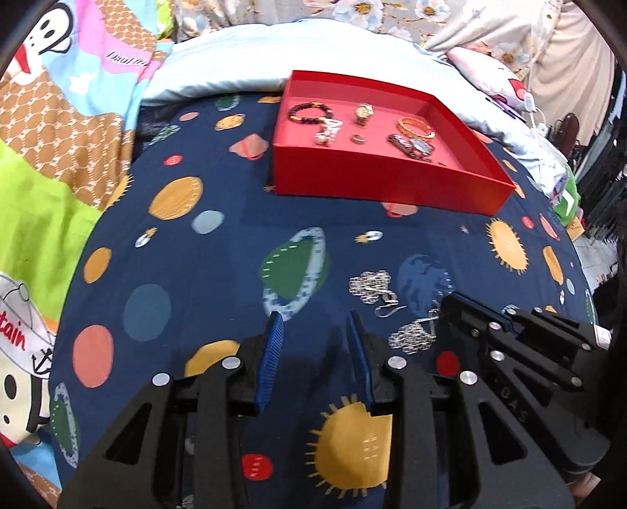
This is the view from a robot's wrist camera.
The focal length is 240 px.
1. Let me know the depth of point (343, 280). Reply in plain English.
The distance between the camera and point (343, 280) comes out to 16.0 centimetres.
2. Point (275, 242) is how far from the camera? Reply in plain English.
From where the picture was taken, point (275, 242) is about 17.0 centimetres away.
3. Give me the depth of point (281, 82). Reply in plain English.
From the lens, point (281, 82) is about 29.7 centimetres away.
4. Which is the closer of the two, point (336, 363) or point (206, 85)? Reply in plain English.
In the depth comparison of point (336, 363) and point (206, 85), the closer one is point (336, 363).
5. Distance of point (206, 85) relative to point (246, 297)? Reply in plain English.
The Euclidean distance from point (246, 297) to point (206, 85) measures 33.9 centimetres.
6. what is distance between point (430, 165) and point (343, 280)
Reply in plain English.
Going straight from point (430, 165) to point (343, 280) covers 11.3 centimetres.
